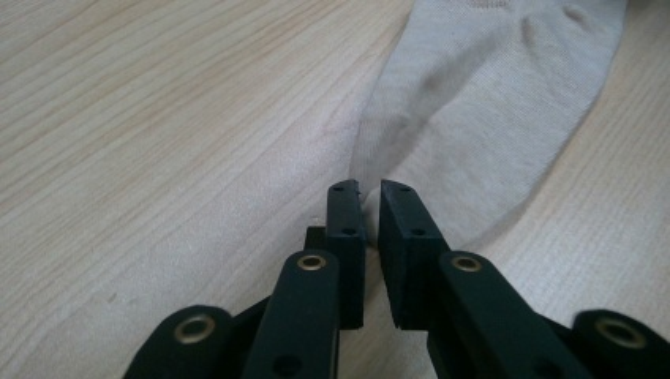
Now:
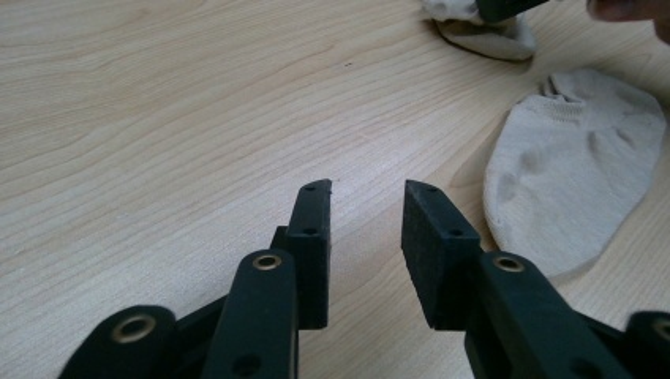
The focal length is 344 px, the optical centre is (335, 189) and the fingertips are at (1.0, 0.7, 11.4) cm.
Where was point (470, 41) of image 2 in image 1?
out of view
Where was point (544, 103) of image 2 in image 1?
out of view
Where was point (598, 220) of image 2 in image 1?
[527, 147]
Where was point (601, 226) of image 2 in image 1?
[531, 156]
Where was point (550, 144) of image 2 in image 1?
[465, 48]
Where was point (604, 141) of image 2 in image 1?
[542, 27]
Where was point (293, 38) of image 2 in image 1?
out of view
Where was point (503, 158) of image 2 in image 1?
[389, 93]
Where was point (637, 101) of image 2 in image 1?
out of view
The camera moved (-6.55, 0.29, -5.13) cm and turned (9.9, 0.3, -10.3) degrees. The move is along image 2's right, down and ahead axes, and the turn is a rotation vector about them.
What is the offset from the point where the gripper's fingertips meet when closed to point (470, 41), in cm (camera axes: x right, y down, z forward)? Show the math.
In image 1: out of view, so can't triangulate
Depth by eye ≈ 25.0 cm
Right of the camera ≈ 9.9 cm
Down from the camera ≈ -10.9 cm
From the fingertips = (right, down, depth) - fingertips = (9.9, -10.9, 25.0) - (1.0, 0.7, 11.4) = (8.9, -11.6, 13.6) cm
Would the fingertips close on that exact spot? no
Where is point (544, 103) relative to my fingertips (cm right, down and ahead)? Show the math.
In image 1: out of view, so can't triangulate
Depth by eye ≈ 21.4 cm
Right of the camera = (x - centre x) * depth / focal length = (544 - 335) * 21.4 / 344 = 13.0 cm
Down from the camera = (y - centre y) * depth / focal length = (103 - 189) * 21.4 / 344 = -5.3 cm
From the fingertips = (right, down, depth) - fingertips = (13.0, -5.3, 21.4) - (1.0, 0.7, 11.4) = (12.0, -6.0, 10.0) cm
Would the fingertips close on that exact spot? no
